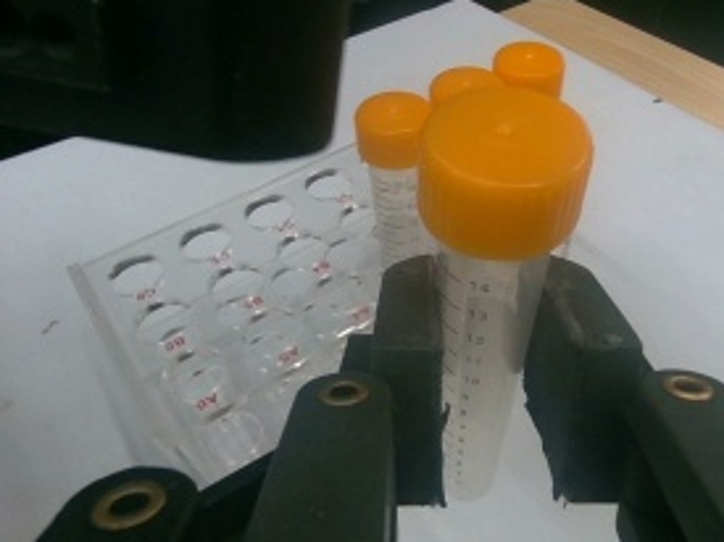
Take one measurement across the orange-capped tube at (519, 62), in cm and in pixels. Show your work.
Real size ~ 2.0 cm
Edges: (494, 56), (561, 73)
Size in the image = sqrt((561 - 494)**2 + (73 - 56)**2) = 69 px
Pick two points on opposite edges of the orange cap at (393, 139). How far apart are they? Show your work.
Real size ~ 2.0 cm
Edges: (393, 93), (393, 167)
Size in the image = 167 - 93 = 74 px
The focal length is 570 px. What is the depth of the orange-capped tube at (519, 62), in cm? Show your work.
Depth = focal length * real size / size in the image = 570 * 2.0 / 69 = 16.5 cm
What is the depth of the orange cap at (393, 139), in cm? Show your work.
Depth = focal length * real size / size in the image = 570 * 2.0 / 74 = 15.4 cm
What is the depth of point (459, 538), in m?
0.196
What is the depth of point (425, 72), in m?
0.394
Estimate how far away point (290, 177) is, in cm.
21.3
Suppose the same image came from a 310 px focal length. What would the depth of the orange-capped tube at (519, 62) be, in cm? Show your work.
Depth = focal length * real size / size in the image = 310 * 2.0 / 69 = 9.0 cm
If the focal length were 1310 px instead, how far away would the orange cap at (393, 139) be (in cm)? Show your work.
Depth = focal length * real size / size in the image = 1310 * 2.0 / 74 = 35.4 cm
